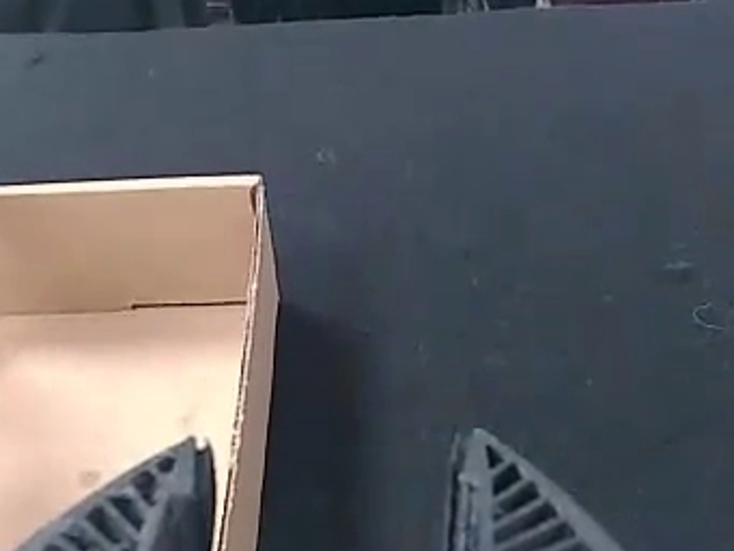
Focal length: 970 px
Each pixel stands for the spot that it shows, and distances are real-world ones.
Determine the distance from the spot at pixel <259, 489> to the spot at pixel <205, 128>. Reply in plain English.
That's roughly 172 mm.
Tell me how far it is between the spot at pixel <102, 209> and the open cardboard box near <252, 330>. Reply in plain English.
Close to 66 mm.
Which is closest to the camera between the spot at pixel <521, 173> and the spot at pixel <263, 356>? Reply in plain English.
The spot at pixel <263, 356> is closest.
